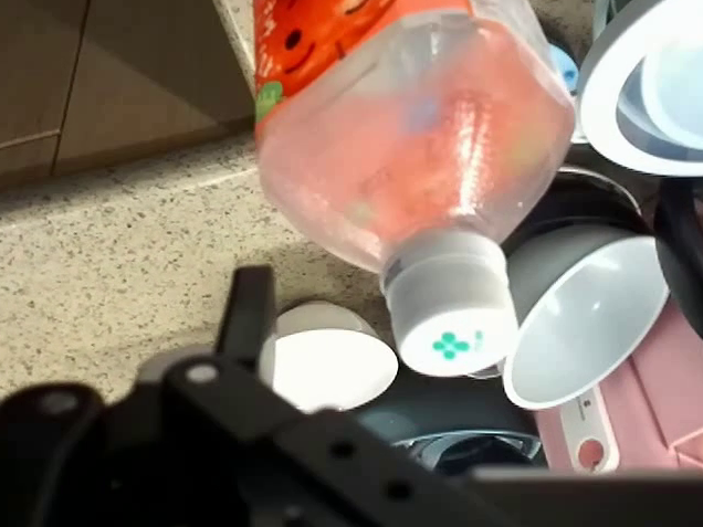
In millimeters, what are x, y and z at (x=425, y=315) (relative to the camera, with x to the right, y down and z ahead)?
(17, 12, 192)

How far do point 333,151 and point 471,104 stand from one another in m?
0.039

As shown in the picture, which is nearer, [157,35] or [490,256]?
[490,256]

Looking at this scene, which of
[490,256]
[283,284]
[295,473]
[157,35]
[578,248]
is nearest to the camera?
[295,473]

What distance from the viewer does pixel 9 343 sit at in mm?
691

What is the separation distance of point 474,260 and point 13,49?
0.694m

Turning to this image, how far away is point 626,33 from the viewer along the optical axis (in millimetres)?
356

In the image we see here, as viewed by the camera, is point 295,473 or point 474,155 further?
point 474,155

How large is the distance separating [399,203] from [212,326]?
51.7 centimetres

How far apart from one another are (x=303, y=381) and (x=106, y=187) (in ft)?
0.744

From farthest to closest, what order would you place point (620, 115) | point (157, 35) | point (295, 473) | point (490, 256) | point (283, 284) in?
point (157, 35)
point (283, 284)
point (620, 115)
point (490, 256)
point (295, 473)

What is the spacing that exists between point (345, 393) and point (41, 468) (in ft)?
1.984

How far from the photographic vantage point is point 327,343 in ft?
2.109

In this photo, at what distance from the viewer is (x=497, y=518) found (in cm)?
8.0

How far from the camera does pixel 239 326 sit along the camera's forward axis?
0.431 ft

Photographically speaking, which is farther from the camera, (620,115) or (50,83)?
(50,83)

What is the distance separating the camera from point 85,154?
631 mm

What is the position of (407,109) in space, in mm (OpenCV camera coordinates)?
(14, -40, 209)

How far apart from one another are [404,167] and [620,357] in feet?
1.497

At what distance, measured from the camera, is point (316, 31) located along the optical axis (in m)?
0.236

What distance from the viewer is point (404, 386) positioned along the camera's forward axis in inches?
28.27

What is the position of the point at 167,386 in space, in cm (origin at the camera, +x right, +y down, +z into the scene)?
(-2.6, 1.7, 11.3)

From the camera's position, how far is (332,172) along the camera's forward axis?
218 mm
